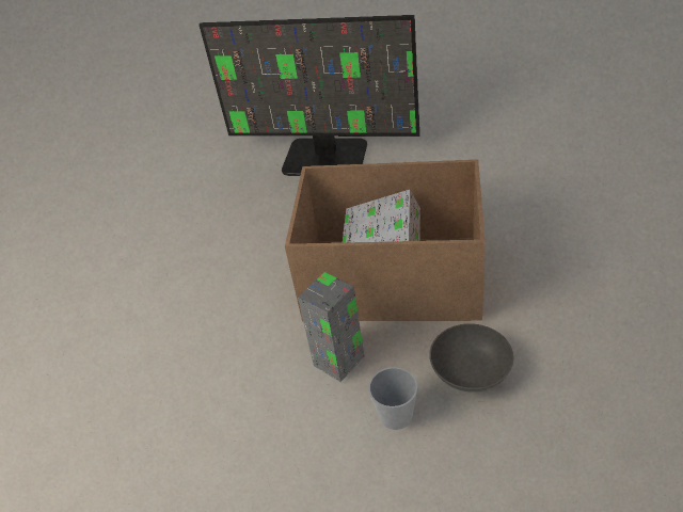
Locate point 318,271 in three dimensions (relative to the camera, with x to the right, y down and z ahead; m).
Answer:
(-0.046, 0.031, 1.370)

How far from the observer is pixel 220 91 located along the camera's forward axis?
1814 millimetres

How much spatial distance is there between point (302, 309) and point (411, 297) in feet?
0.82

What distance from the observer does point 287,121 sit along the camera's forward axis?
6.045ft

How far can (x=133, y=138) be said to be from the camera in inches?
83.00

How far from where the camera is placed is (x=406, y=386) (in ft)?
4.15

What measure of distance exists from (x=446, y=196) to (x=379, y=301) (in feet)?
0.97

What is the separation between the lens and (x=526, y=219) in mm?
1635

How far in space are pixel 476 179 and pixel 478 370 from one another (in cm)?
38.6

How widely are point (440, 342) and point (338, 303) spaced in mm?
247

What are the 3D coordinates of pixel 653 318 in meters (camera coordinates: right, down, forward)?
(0.622, 0.124, 1.380)

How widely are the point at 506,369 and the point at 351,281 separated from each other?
34.2 centimetres

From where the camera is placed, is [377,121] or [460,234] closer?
[460,234]

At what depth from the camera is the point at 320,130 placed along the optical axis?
1845 mm

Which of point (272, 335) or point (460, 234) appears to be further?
point (460, 234)

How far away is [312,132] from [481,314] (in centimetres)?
73.1

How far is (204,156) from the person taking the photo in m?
1.99

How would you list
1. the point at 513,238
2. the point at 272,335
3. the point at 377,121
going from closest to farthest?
the point at 272,335, the point at 513,238, the point at 377,121

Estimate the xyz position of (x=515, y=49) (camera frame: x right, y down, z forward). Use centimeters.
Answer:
(56.3, -66.6, 222.7)

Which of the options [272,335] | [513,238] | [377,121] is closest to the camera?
[272,335]

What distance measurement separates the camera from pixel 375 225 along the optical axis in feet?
4.80

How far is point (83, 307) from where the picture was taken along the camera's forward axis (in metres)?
1.59
